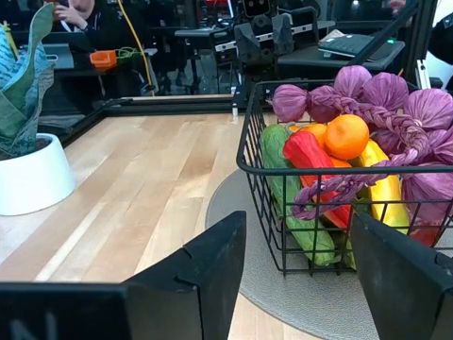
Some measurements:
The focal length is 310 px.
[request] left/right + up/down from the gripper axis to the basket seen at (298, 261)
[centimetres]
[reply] To line the gripper up with the basket seen at (298, 261) in its own frame, it should move 1.5 centimetres to the right and 12.9 centimetres down.
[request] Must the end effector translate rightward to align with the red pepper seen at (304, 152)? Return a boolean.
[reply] True
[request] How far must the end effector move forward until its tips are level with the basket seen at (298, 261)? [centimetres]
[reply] That'd be 15.7 centimetres.
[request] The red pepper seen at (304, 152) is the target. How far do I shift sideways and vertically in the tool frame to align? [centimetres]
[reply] The in-plane displacement from the gripper axis to the red pepper seen at (304, 152) amounts to 1.8 centimetres to the right and 2.3 centimetres down.
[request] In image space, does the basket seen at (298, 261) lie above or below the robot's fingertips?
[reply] The basket seen at (298, 261) appears below the robot's fingertips in the shot.
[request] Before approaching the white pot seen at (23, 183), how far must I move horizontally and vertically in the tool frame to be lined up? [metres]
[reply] The sideways and vertical offset from the gripper's axis to the white pot seen at (23, 183) is 0.314 metres to the left and 0.082 metres down.
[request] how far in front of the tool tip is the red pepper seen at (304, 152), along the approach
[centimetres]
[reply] 17.4 centimetres or so.
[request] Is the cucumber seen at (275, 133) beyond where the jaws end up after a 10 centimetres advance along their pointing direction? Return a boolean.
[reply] True
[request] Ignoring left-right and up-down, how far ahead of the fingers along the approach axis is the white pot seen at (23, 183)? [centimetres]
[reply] 24.3 centimetres more.
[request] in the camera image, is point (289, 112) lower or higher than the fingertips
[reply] Point (289, 112) is higher in the camera image.
